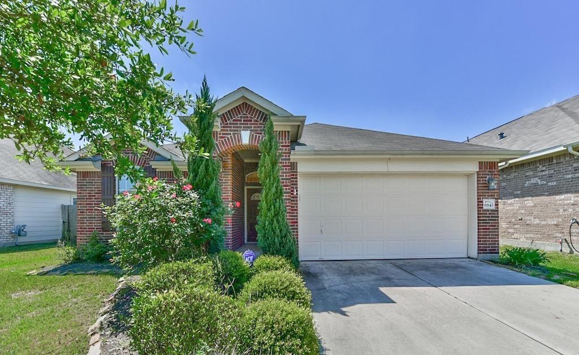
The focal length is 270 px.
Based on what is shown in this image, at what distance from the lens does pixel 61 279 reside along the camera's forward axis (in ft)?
19.4

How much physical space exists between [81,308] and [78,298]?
0.65 meters

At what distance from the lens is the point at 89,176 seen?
8.18 m

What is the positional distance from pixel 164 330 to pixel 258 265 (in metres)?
2.10

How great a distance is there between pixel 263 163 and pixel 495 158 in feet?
21.7

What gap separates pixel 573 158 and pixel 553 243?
296cm

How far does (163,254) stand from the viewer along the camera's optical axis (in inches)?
192

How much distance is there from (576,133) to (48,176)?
75.9 ft

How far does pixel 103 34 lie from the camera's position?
8.87 ft

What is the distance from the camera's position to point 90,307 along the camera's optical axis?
4355 mm

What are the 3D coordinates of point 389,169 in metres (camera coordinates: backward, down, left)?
(-7.61, -0.23, -2.86)

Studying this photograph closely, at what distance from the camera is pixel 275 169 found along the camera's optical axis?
19.9 feet

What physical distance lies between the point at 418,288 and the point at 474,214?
3.83 metres

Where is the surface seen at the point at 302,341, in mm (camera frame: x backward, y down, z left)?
(-2342, 1439, -117)

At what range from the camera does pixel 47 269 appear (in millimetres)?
6875

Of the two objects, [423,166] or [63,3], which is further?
[423,166]

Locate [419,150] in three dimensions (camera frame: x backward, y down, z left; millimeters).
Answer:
(-7359, -733, -3594)

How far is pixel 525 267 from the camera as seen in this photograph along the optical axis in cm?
675

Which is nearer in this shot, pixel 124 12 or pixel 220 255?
pixel 124 12

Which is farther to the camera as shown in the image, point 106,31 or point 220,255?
point 220,255

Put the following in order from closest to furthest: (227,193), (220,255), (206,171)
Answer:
(220,255) → (206,171) → (227,193)

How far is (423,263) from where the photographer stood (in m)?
7.34

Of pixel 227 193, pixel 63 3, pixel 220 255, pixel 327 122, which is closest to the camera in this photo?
pixel 63 3
